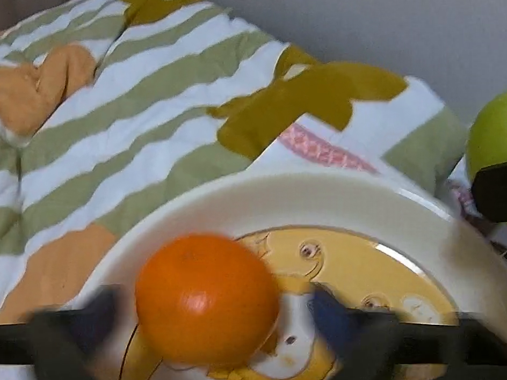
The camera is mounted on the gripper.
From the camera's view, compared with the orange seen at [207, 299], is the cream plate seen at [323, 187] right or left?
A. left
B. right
B. right
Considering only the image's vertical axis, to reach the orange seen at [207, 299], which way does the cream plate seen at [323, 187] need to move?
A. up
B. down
B. down
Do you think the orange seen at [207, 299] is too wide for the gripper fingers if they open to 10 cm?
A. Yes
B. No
B. No
